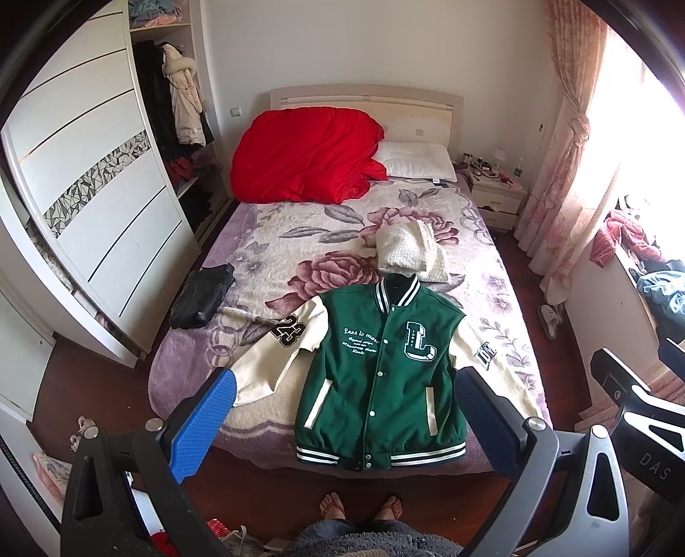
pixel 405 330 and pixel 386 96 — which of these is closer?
pixel 405 330

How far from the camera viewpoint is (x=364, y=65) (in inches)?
49.97

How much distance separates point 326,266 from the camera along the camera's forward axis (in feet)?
3.38

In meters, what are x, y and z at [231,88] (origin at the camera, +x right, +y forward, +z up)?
(-0.860, 1.434, 1.552)

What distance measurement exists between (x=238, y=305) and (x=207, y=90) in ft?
5.91

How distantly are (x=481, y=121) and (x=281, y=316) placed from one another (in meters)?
1.87

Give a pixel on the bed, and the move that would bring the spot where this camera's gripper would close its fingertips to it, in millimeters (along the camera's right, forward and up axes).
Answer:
(274, 257), offset (-289, 942, 174)

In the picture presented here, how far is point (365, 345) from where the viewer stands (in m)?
0.79

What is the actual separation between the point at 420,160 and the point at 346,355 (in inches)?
53.14

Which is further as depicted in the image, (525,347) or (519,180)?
(519,180)

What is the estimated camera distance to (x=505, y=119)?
4.436 ft

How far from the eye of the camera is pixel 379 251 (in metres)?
1.01

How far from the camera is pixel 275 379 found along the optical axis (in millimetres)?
738

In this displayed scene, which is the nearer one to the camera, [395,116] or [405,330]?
[405,330]

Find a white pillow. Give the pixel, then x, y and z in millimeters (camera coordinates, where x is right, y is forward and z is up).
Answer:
(420, 161), at (488, 1483, 825)

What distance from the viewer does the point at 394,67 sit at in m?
1.25

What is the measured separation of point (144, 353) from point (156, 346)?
0.317 feet

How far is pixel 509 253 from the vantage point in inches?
69.38

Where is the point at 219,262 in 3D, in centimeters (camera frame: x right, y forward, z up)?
(-55.5, 108.2, 12.8)
